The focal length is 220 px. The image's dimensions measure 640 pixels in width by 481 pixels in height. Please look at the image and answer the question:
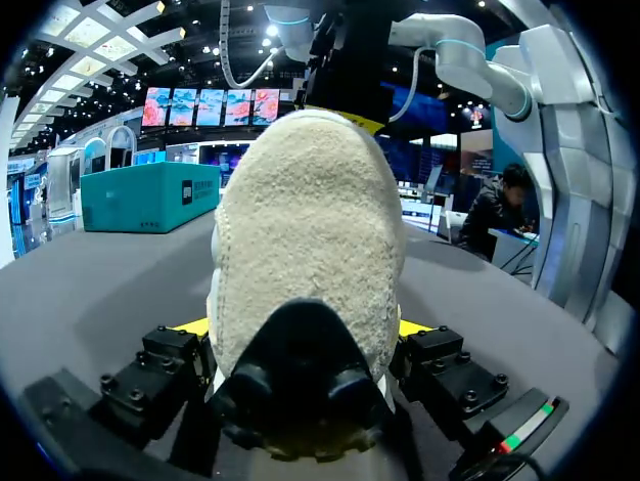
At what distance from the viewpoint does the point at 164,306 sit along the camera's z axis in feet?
0.48

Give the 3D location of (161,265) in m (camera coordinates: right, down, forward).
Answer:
(-0.201, 0.032, 0.219)

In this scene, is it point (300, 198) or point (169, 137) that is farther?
point (169, 137)

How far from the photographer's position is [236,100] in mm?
4320

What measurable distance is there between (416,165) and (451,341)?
3.13m

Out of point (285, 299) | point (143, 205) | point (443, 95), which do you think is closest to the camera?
point (285, 299)

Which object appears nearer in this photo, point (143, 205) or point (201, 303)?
point (201, 303)

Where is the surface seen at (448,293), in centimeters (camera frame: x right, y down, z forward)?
(14.8, 6.0, 21.2)

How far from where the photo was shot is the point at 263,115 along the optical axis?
4624 millimetres

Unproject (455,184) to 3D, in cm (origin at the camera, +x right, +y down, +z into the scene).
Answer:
(332.0, -135.5, 441.9)

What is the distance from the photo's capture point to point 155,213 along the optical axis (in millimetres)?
325

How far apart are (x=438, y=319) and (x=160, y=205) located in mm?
458

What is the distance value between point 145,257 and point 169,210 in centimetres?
14.7

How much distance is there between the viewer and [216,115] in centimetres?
430.6

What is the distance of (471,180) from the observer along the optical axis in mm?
3994

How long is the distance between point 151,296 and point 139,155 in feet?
21.01

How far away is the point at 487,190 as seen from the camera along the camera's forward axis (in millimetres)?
1073

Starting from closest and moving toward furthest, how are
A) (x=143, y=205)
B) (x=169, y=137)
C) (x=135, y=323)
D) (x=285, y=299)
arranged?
1. (x=285, y=299)
2. (x=135, y=323)
3. (x=143, y=205)
4. (x=169, y=137)

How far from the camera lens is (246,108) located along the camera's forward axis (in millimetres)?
4466

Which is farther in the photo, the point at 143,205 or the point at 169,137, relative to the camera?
the point at 169,137

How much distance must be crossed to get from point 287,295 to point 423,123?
3616mm

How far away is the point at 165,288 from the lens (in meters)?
0.17

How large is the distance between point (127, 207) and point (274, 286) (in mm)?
461
